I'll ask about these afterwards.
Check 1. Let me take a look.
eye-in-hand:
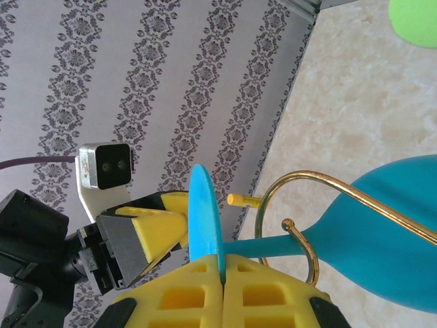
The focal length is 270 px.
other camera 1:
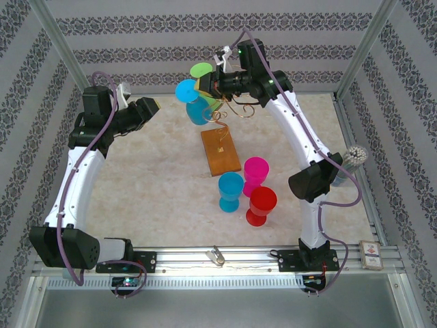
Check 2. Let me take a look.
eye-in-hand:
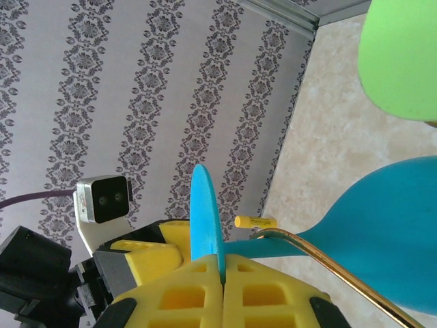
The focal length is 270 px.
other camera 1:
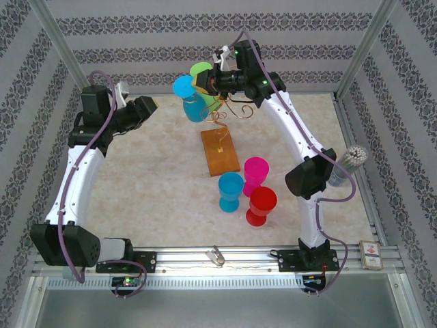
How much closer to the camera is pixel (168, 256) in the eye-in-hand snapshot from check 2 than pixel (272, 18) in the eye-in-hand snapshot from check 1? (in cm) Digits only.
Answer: 45.7
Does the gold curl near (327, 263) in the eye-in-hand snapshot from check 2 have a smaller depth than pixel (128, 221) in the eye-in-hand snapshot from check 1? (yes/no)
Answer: yes
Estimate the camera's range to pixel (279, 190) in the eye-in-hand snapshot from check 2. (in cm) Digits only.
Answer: 65.7
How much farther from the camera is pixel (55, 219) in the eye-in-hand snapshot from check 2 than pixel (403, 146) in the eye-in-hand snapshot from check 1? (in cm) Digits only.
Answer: 18.3
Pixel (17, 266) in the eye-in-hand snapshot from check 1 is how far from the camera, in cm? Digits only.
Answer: 26.7
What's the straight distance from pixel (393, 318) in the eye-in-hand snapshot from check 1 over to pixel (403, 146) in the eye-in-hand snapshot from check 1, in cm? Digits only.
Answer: 24.9
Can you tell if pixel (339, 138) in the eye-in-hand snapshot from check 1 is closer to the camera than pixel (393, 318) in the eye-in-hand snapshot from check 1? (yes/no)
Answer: no
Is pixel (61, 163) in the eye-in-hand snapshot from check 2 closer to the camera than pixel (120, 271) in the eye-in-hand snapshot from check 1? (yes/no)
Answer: no
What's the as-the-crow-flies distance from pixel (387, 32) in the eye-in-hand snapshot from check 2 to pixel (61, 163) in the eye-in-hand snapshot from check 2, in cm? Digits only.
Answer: 61.6
